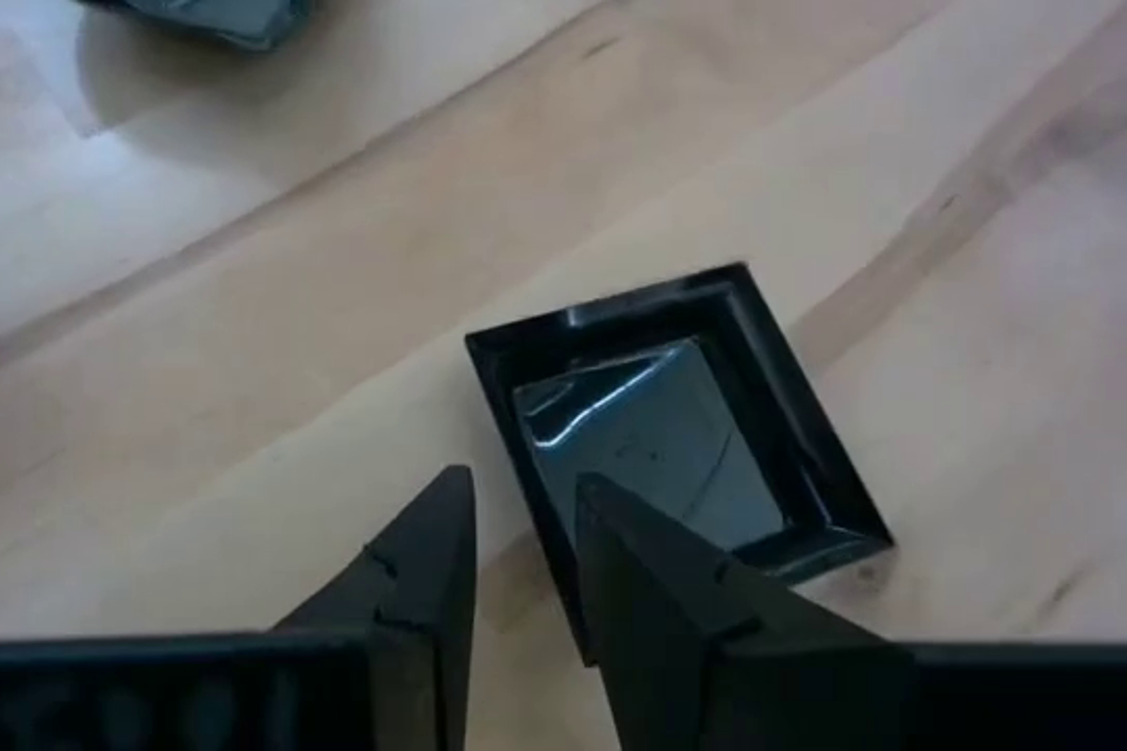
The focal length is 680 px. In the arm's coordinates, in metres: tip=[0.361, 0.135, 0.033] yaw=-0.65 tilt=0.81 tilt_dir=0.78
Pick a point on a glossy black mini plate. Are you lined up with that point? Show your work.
Glossy black mini plate: at (648, 393)
Where the gripper would land if lowered vertically: (516, 522)
Offset right in the image ≈ 0.029 m
Offset up in the image ≈ 0.028 m
Image right, in the arm's axes = (cos(yaw), sin(yaw)) = (cos(-0.65), sin(-0.65)) = (0.796, -0.605)
Image up, in the arm's axes = (-sin(yaw), cos(yaw)) = (0.605, 0.796)
Move = offset right · image right + offset up · image up = 0.029 · (0.796, -0.605) + 0.028 · (0.605, 0.796) = (0.040, 0.005) m
New position = tip + move = (0.361, 0.135) + (0.040, 0.005) = (0.401, 0.140) m
Distance to move = √(0.040² + 0.005²) = 0.040 m
Lined up (within 0.02 m)? 0.040 ≥ 0.02, so no
